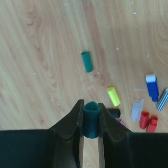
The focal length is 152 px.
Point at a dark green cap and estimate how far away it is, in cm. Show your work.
Pixel: (91, 123)
Edge pixels: (91, 101), (91, 138)
Span in pixels = 138 - 101 = 37 px
Real span ~ 3.0 cm
Depth = focal length * real span / span in pixels = 152 * 3.0 / 37 = 12.3 cm
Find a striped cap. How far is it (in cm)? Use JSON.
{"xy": [163, 100], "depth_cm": 20.8}
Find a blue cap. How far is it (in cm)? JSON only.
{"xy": [151, 88], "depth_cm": 20.2}
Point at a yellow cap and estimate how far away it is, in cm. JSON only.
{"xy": [113, 96], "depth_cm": 23.9}
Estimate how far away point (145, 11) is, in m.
0.17
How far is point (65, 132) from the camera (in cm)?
7.3
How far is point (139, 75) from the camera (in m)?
0.21
